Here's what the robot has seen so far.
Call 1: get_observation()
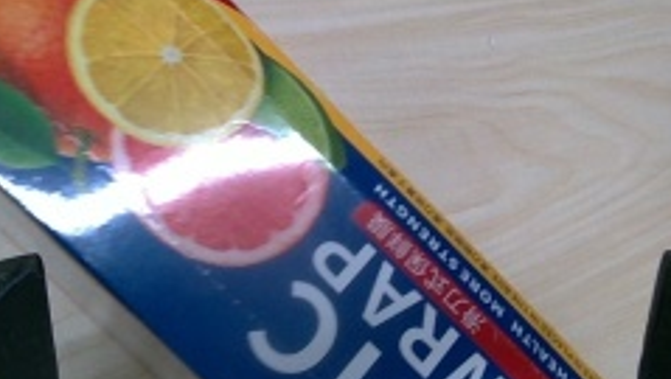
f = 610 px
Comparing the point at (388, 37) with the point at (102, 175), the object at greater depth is the point at (388, 37).
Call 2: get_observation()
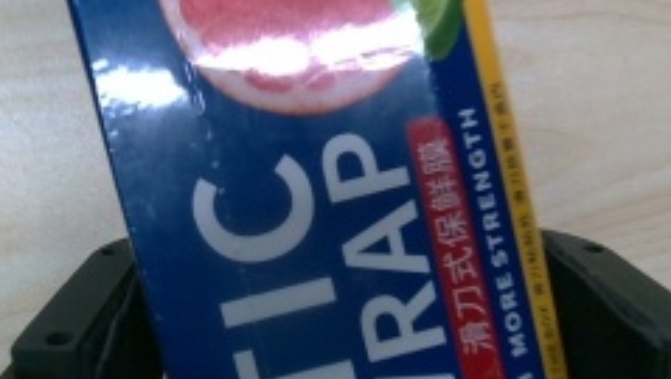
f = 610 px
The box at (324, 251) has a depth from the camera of 70 mm.
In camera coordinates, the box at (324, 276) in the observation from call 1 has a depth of 95 mm.
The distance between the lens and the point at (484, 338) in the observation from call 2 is 72 mm.
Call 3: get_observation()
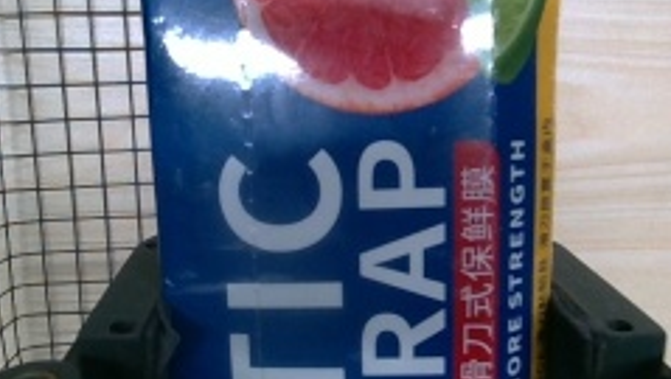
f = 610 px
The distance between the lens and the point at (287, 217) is 72 mm.
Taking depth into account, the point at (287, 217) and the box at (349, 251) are 8 mm apart.
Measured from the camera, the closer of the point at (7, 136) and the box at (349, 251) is the box at (349, 251).
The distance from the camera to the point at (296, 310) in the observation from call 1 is 92 mm.
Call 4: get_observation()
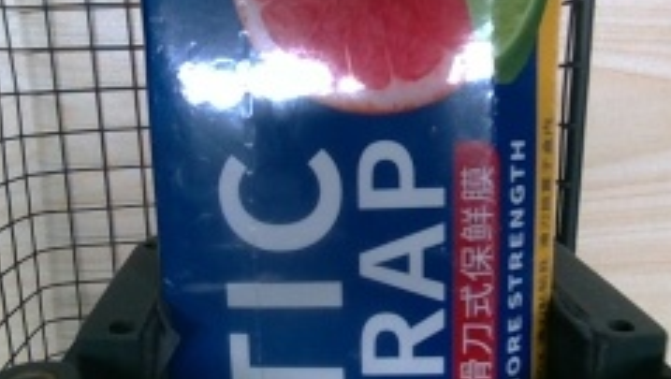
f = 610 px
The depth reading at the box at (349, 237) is 72 mm.
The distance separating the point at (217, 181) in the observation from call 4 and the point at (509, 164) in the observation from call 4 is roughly 34 mm.
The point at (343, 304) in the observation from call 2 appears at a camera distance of 70 mm.
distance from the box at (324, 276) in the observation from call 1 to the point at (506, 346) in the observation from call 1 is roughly 34 mm
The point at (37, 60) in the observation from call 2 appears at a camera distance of 117 mm.
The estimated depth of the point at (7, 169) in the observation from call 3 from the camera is 229 mm.
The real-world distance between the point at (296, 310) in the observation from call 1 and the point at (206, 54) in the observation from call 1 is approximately 44 mm.
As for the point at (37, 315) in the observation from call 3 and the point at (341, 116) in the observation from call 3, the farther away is the point at (37, 315) in the observation from call 3.
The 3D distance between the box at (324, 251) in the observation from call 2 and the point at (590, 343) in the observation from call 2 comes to 36 mm.
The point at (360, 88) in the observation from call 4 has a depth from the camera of 70 mm.
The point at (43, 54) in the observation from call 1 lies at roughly 90 mm from the camera.
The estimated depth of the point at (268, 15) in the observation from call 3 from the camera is 70 mm.
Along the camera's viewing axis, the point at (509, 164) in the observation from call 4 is 72 mm out.
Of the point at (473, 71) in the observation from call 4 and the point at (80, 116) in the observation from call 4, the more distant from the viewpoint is the point at (80, 116) in the observation from call 4.
